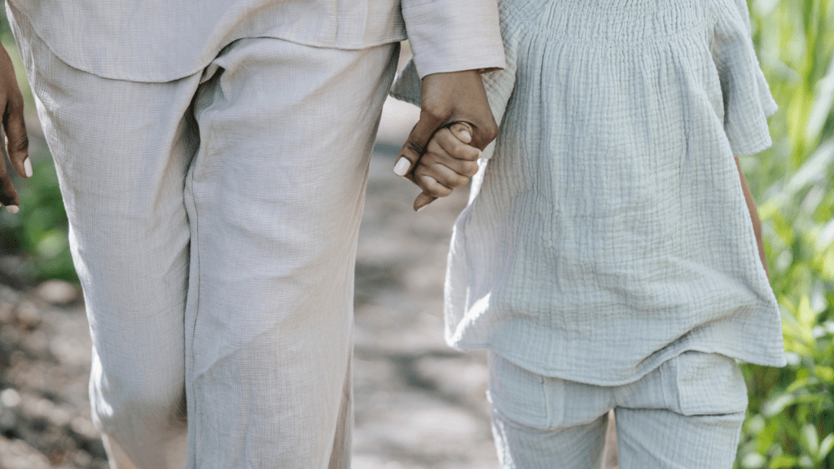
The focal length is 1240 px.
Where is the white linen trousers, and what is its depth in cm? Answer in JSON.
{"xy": [218, 247], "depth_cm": 138.4}
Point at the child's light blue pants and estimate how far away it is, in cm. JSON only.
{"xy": [643, 416], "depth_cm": 143.9}
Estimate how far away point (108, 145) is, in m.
1.360
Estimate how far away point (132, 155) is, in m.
1.364
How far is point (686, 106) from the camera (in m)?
1.356
